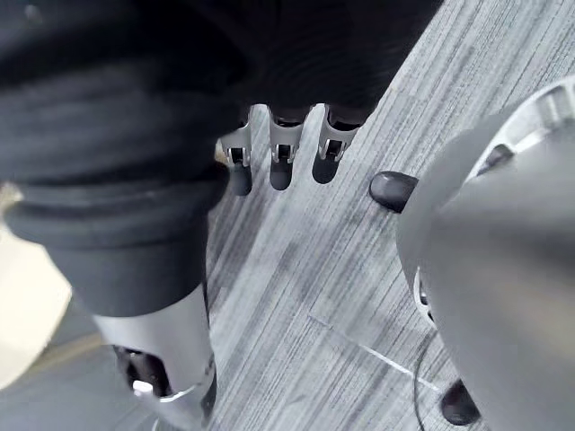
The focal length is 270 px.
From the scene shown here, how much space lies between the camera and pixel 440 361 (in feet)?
1.779

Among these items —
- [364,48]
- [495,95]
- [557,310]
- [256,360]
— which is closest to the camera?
[364,48]

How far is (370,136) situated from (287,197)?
8.29 inches

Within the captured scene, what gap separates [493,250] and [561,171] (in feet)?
0.129

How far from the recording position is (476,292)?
10.7 centimetres

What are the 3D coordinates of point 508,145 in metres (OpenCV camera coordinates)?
(0.115, -0.040, 0.135)

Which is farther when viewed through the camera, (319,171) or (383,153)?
(383,153)

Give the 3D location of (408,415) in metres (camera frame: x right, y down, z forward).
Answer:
(0.270, 0.395, 0.565)

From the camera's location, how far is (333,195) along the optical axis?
579 millimetres

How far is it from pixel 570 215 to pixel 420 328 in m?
0.540

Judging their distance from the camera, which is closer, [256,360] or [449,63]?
[449,63]

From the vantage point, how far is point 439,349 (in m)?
0.542

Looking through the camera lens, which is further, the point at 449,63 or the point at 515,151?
the point at 449,63

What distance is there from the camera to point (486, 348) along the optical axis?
0.325 feet

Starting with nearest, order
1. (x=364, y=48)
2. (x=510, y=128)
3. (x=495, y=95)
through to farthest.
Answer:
(x=364, y=48) → (x=510, y=128) → (x=495, y=95)

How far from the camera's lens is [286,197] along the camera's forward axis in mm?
607

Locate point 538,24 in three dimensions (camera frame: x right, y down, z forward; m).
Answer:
(0.468, -0.362, 0.471)

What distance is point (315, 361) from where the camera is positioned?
609 mm

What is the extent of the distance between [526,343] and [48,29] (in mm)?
135

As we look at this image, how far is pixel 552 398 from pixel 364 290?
513mm

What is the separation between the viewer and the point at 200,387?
8.0 centimetres

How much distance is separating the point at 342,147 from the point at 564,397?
0.415 feet

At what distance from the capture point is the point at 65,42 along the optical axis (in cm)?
3.2
